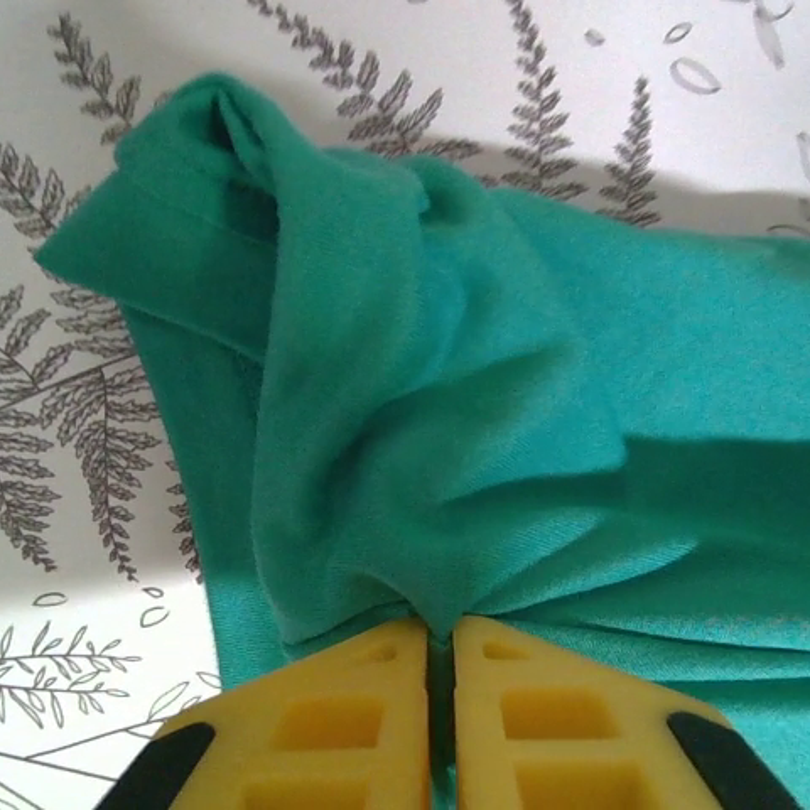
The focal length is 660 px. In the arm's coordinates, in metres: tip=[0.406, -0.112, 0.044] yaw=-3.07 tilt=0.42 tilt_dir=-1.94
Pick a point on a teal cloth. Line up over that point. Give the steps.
Teal cloth: pixel (664, 451)
Spot straight below the gripper: (411, 584)
Offset right in the image ~ 0.043 m
Offset up in the image ~ 0.025 m
Image right, in the arm's axes = (cos(yaw), sin(yaw)) = (cos(-3.07), sin(-3.07)) = (-0.997, -0.072)
Image up, in the arm's axes = (-sin(yaw), cos(yaw)) = (0.072, -0.997)
Move = offset right * image right + offset up * image up = 0.043 * (-0.997, -0.072) + 0.025 * (0.072, -0.997) = (-0.041, -0.028) m
Goal = tip + move = (0.406, -0.112) + (-0.041, -0.028) = (0.365, -0.140) m
Distance to move = sqrt((-0.041)**2 + (-0.028)**2) = 0.050 m
Lined up to begin with (within 0.02 m)? 0.050 >= 0.02, so no
